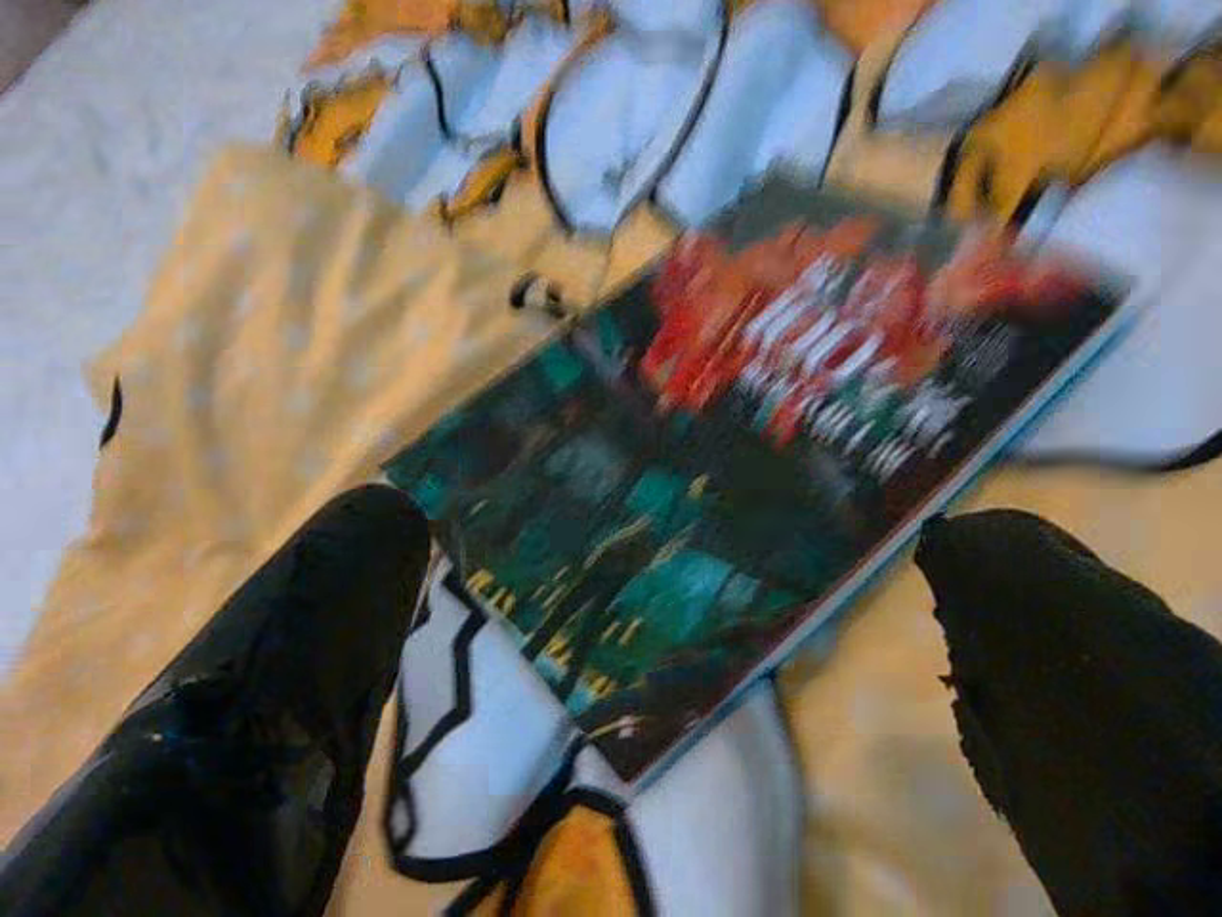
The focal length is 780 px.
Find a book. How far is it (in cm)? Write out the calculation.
Position in the image: (669, 497)
Edge pixels: (508, 628), (983, 232)
Span in pixels = √((983 - 508)² + (628 - 232)²) = 618 px
Real span ≈ 18.6 cm
Depth = focal length · real span / span in pixels = 780 · 18.6 / 618 = 23.5 cm
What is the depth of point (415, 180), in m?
0.42
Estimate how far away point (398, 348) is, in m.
0.29
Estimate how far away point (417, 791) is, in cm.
21.1
